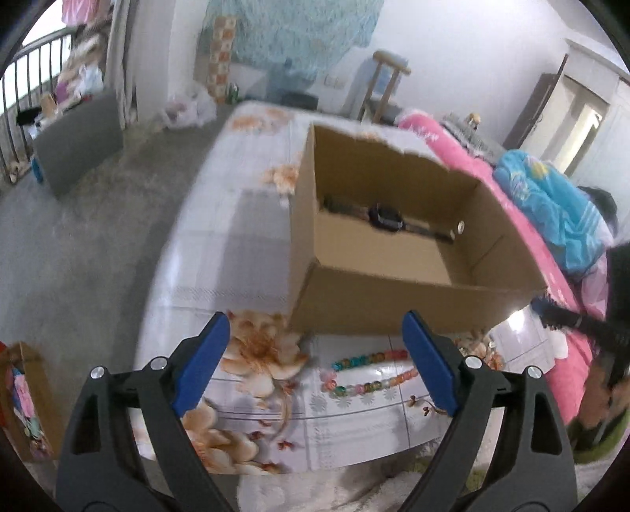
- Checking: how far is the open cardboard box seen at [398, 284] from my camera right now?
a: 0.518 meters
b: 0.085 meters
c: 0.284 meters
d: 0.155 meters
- d
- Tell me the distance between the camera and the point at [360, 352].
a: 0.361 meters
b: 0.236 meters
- b
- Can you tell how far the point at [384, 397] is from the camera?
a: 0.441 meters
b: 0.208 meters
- b
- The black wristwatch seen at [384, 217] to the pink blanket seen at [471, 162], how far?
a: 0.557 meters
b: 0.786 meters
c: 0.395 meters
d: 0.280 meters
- a
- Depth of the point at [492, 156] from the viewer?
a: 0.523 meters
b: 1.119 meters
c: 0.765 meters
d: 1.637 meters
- c
